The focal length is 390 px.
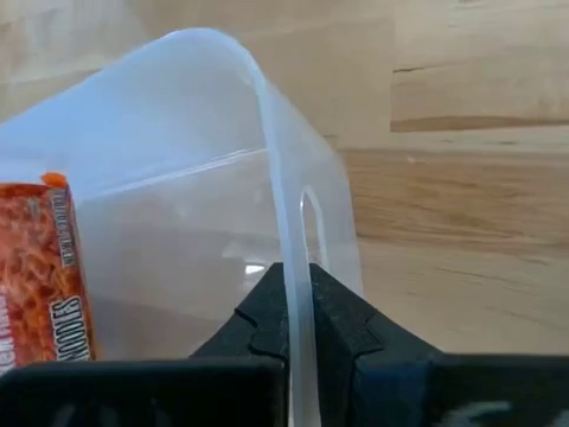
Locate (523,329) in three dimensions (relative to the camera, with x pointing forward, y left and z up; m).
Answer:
(0.136, -0.082, -0.040)

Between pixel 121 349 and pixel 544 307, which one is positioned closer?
pixel 544 307

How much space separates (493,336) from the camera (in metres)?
0.139

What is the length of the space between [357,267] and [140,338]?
128 mm

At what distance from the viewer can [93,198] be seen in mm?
222

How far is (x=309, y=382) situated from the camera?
0.271ft

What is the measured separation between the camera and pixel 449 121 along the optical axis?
145mm

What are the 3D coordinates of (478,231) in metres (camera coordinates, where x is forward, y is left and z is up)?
(0.141, -0.069, -0.007)

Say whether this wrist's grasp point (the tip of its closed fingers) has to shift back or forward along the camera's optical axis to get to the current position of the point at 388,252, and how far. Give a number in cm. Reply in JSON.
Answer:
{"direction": "forward", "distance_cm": 4.4}

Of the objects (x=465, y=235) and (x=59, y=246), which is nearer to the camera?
(x=465, y=235)

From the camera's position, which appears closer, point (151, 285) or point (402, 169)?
point (402, 169)

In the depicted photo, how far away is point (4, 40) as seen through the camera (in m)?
0.259

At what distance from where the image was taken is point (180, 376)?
0.034 metres

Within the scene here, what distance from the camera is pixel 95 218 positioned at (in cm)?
22.2

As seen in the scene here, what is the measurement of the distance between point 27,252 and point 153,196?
0.066 metres

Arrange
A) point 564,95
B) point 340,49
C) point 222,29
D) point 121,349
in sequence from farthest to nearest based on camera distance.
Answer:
point 121,349 > point 222,29 > point 340,49 > point 564,95

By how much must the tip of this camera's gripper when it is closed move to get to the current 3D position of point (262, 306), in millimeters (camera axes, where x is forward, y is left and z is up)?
(-33, 9, 0)

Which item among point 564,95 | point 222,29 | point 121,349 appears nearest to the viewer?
point 564,95

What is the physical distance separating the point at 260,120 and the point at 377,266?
0.266ft

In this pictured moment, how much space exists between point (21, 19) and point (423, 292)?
0.993 ft

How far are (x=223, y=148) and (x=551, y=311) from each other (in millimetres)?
144

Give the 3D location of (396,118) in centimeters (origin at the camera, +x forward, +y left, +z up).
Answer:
(15.3, -4.4, 3.7)

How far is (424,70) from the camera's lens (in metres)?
0.149

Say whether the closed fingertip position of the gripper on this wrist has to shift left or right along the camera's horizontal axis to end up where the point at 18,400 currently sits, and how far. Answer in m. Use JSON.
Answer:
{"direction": "left", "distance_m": 0.029}

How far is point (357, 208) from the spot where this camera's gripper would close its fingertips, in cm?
5.9

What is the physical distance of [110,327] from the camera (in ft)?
0.712

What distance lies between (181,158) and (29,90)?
14.3 cm
